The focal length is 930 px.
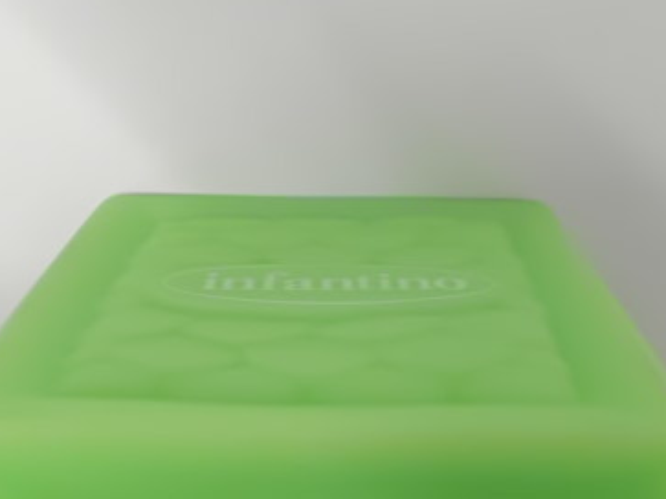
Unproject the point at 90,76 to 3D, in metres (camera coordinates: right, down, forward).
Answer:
(-0.028, -0.020, 0.105)

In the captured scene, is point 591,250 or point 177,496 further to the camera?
point 591,250

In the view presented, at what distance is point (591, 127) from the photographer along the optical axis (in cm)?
10.7

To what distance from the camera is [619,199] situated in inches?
4.33

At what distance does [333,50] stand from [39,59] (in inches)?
1.31

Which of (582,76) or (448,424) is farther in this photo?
(582,76)

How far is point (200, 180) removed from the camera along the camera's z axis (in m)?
0.109

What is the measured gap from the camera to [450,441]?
0.214 ft

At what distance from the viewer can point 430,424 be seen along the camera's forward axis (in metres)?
0.066

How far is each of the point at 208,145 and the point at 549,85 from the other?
40 millimetres

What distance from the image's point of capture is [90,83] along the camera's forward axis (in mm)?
106

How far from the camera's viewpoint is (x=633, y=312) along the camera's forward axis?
0.377ft

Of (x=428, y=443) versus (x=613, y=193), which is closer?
(x=428, y=443)

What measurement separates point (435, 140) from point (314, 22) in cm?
1.9

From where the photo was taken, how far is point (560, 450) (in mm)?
65

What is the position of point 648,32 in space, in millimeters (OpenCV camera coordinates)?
(35, -24, 103)

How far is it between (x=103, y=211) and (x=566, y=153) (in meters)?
0.054

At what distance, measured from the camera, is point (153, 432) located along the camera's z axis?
0.065 meters

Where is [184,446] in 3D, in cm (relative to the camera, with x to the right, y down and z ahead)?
(-1.0, 1.4, 6.5)
